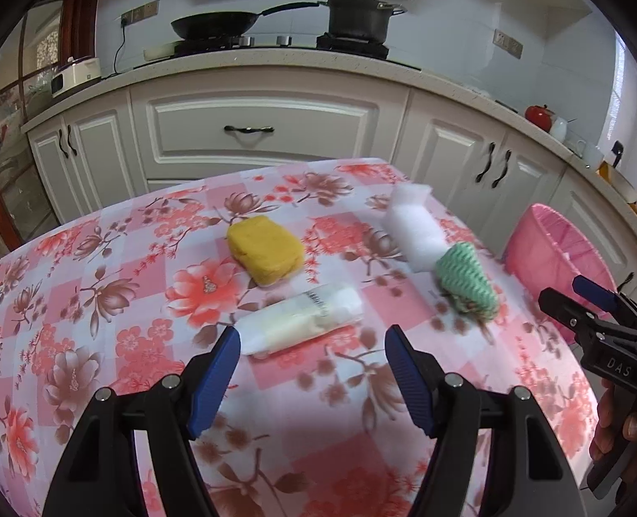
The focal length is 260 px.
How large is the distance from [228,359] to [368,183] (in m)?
0.35

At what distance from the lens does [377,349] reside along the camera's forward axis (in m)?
0.19

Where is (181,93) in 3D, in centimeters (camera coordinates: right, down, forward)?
(-34.4, -42.4, 48.0)

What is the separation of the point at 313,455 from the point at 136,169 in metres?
0.88

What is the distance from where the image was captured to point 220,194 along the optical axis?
321 millimetres

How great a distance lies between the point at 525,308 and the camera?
0.24 m

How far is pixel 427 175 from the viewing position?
2.037 feet

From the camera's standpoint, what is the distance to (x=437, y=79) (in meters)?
0.41

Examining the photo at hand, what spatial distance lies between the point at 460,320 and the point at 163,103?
2.550 feet

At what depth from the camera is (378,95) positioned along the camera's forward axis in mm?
485

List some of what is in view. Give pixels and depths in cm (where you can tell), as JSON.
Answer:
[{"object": "red pot", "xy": [539, 116]}, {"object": "floral table", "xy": [86, 345]}, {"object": "yellow sponge", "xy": [265, 249], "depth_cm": 21.2}, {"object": "black pot", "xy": [358, 18]}, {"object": "white crumpled plastic roll", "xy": [300, 319], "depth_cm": 16.8}, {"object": "white foam block", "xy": [414, 234], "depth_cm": 25.8}]

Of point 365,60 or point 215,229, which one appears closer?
point 215,229

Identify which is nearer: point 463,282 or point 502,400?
point 502,400

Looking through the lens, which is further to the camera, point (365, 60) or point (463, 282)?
point (365, 60)

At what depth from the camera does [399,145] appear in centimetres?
57.1

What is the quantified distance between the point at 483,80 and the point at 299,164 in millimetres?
1120

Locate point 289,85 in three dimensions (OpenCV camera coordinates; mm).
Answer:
(-64, -394, 481)

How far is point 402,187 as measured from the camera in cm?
27.3
